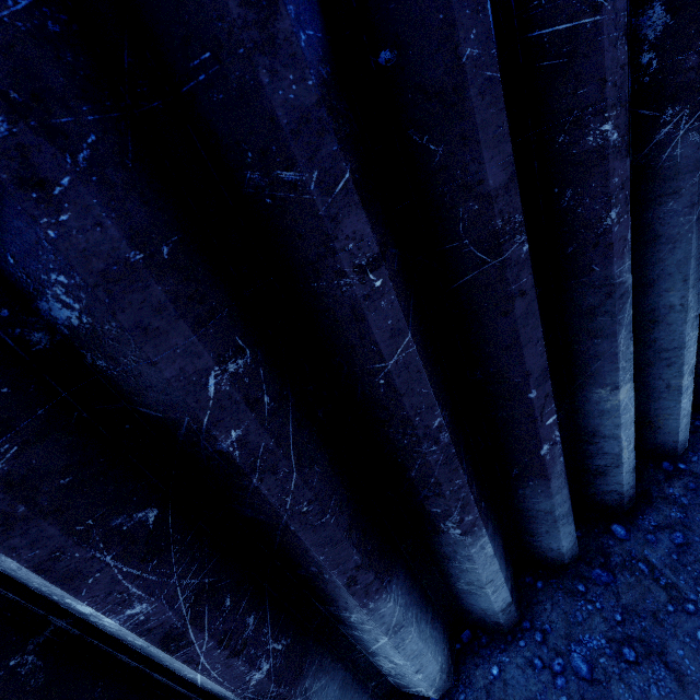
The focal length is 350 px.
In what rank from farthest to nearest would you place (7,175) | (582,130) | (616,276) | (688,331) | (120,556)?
(688,331), (616,276), (582,130), (120,556), (7,175)

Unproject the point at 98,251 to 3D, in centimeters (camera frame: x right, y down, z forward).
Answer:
(-49, -19, 68)

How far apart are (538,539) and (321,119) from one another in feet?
7.35

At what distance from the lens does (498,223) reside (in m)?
1.06

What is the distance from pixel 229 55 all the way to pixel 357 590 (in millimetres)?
1630

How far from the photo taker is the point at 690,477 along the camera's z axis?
6.85 feet

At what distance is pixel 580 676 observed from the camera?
67.6 inches

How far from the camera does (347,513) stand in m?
1.24

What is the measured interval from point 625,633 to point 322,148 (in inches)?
102

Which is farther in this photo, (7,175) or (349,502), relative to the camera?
(349,502)

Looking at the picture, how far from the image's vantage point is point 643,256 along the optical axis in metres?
1.60

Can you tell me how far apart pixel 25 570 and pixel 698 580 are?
2822 millimetres

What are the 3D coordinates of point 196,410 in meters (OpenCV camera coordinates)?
(-0.38, 0.15, 0.85)

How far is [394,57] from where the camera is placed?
35.2 inches

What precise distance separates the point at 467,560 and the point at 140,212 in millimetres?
1810

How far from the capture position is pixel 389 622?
57.6 inches

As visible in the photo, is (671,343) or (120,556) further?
(671,343)

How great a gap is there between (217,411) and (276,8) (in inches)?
34.0

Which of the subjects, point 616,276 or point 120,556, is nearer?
point 120,556

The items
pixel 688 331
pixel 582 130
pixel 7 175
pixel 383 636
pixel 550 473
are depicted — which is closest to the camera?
pixel 7 175

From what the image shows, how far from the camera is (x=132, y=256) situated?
27.8 inches

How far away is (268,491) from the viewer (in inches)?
39.9

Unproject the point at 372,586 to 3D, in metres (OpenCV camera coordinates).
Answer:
(0.09, 0.91, 1.34)
